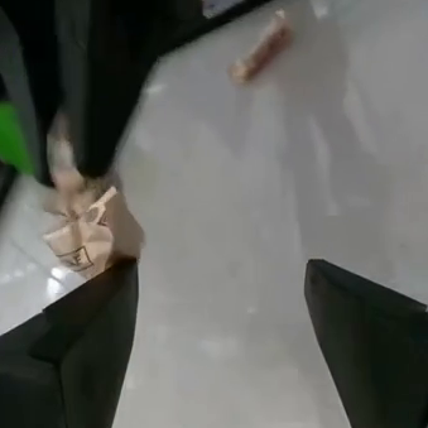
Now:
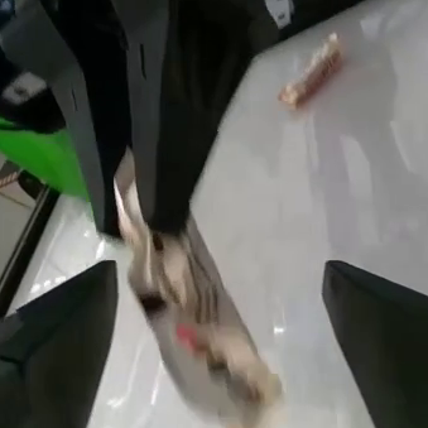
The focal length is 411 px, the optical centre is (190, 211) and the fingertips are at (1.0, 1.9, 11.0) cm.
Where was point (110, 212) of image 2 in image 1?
[44, 164]
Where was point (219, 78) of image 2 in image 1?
[147, 37]
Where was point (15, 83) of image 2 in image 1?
out of view
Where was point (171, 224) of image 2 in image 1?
[96, 166]
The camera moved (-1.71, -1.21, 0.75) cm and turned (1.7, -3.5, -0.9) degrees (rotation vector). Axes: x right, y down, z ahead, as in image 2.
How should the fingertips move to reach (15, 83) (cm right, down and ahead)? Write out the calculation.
Same point in image 1: out of view, so can't triangulate
Estimated depth ≈ 17.8 cm
Right of the camera = (x − centre x) × depth / focal length = (15 − 190) × 17.8 / 411 = -7.6 cm
Down from the camera = (y − centre y) × depth / focal length = (83 − 211) × 17.8 / 411 = -5.5 cm
Offset = (right, down, depth) − fingertips = (-7.6, -5.5, 17.8) − (1.0, 1.9, 11.0) = (-8.6, -7.4, 6.8) cm
Is that point where the fingertips would close? no
